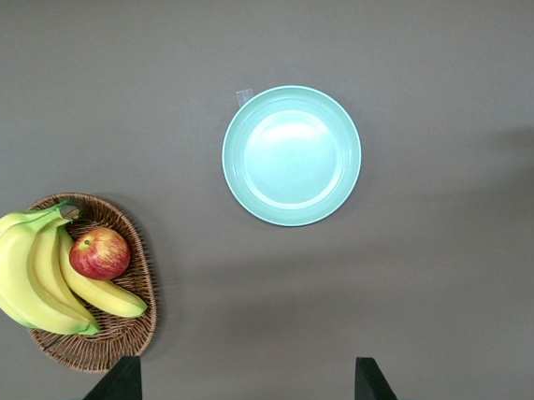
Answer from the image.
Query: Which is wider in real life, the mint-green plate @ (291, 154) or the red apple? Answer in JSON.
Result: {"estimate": "mint-green plate"}
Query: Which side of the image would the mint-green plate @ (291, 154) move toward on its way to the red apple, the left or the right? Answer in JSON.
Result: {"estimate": "left"}
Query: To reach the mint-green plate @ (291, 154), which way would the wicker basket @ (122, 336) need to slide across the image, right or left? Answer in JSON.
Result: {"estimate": "right"}
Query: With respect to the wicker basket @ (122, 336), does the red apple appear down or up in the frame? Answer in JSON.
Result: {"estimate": "up"}
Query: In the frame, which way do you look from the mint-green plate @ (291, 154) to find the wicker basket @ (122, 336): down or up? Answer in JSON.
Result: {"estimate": "down"}
